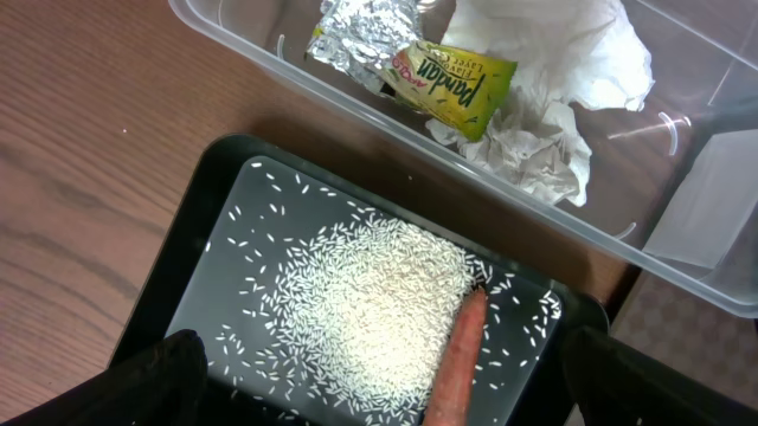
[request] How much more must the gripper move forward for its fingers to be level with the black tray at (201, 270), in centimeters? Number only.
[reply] 14.8
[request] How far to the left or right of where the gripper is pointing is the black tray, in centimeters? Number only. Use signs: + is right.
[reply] -12.3
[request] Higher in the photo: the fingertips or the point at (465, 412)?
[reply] the fingertips
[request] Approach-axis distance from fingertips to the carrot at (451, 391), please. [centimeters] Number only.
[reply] 10.3
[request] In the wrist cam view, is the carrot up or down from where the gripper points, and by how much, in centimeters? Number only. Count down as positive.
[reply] 14.2
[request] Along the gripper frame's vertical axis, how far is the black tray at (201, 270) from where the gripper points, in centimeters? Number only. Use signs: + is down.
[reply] 7.9
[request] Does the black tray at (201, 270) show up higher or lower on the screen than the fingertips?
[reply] higher
